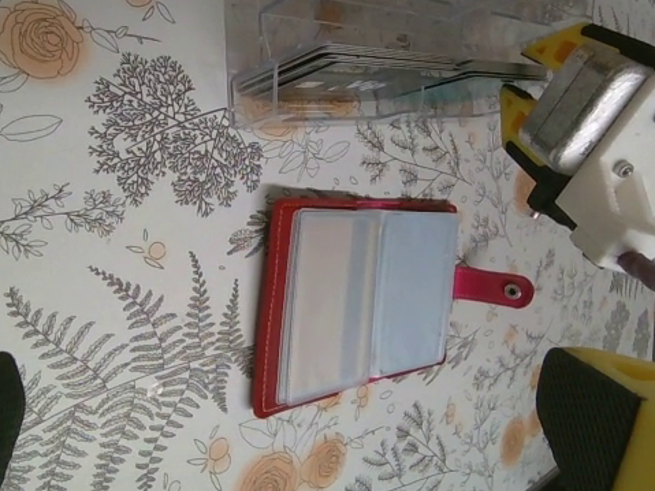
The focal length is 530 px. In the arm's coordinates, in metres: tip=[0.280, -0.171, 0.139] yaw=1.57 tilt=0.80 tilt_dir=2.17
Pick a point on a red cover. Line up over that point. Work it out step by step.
Red cover: pixel (477, 285)
Where the gripper would land: (51, 269)
Offset right in the picture ≈ 0.260 m
Offset up in the picture ≈ -0.044 m
Picture right, in the arm's axes = (cos(yaw), sin(yaw)) = (cos(1.57), sin(1.57)) = (0.001, 1.000)
Picture up, in the arm's axes = (-sin(yaw), cos(yaw)) = (-1.000, 0.001)
Move = offset right · picture right + offset up · picture up = 0.260 · (0.001, 1.000) + (-0.044) · (-1.000, 0.001) = (0.044, 0.260) m
New position = tip + move = (0.280, -0.171) + (0.044, 0.260) = (0.324, 0.089) m
Distance to move = √(0.044² + 0.260²) = 0.264 m
Lined up before the move (within 0.02 m)? 0.264 ≥ 0.02, so no
